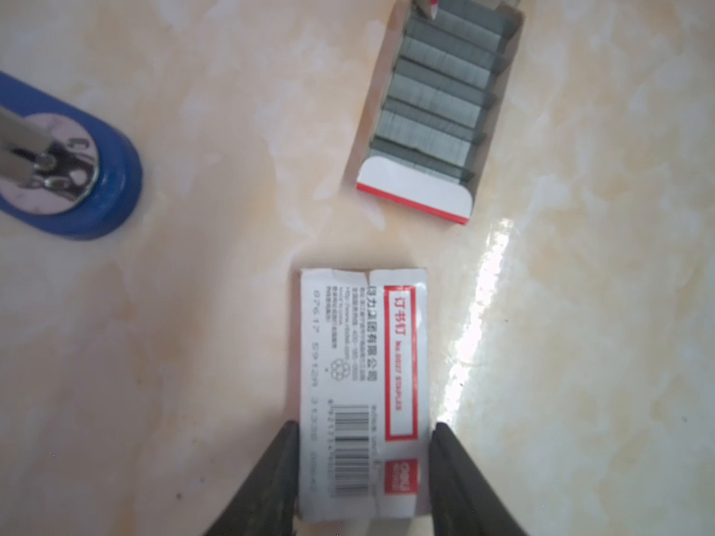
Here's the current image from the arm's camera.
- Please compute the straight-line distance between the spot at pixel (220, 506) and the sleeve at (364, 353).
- ~64 mm
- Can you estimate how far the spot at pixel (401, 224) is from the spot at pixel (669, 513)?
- ~131 mm
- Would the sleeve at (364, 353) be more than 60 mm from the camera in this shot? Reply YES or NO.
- YES
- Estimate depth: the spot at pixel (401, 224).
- ~102 mm
